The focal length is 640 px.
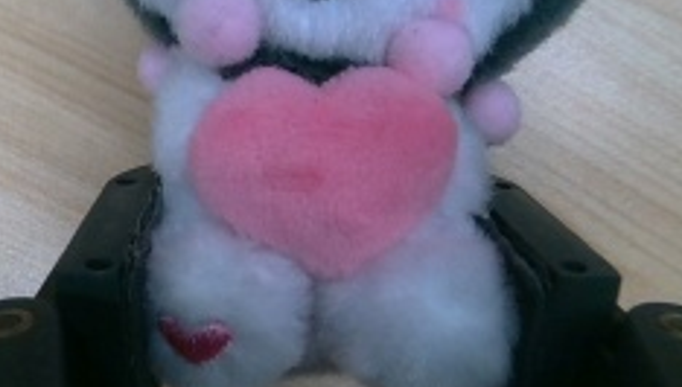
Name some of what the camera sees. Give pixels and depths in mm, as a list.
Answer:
- small plush toy (324, 120): 65 mm

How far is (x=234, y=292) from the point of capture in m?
0.067

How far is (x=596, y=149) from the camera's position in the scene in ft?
0.465

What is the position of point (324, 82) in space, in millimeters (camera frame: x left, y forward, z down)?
(2, 69, -12)

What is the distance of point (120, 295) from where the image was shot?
0.067 m

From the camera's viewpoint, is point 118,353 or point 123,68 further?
point 123,68

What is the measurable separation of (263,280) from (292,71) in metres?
0.024

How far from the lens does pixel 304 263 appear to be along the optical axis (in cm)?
6.8

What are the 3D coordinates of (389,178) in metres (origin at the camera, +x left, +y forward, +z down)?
(-0.005, 0.066, -0.001)

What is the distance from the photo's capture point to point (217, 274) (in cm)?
6.7

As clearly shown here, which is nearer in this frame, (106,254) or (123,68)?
(106,254)

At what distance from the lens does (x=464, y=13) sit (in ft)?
0.233

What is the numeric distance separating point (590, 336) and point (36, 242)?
0.097m

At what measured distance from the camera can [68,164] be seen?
118mm

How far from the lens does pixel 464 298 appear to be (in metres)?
0.072

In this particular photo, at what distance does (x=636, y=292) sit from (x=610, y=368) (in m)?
0.080
